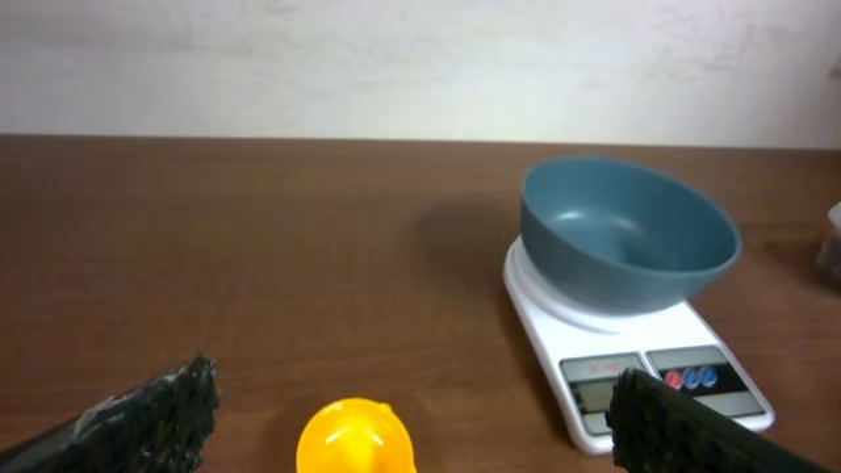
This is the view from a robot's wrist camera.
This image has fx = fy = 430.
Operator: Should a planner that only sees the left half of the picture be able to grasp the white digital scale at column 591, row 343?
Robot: no
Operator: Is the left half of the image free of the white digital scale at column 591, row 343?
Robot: yes
